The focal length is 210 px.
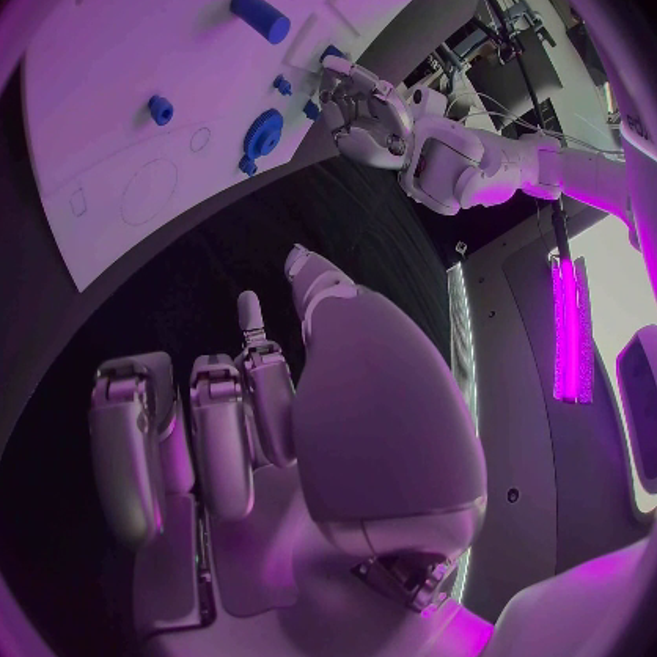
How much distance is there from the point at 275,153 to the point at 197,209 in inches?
5.98

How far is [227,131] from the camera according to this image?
0.172 metres

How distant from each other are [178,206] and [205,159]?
2.15 inches

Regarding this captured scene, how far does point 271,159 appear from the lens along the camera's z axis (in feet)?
1.020

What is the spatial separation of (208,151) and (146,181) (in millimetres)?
73

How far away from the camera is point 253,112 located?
18.1 centimetres

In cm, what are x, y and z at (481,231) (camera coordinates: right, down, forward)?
(200.9, -100.6, 226.5)

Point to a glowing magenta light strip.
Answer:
(572,327)

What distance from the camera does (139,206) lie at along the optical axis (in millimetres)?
133

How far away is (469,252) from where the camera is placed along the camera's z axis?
2.399m

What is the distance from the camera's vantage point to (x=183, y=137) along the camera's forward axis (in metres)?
0.128

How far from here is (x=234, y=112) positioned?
0.159 m

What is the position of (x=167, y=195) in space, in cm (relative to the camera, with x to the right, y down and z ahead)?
(-16.3, -11.1, 16.2)

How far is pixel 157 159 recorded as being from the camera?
0.392ft
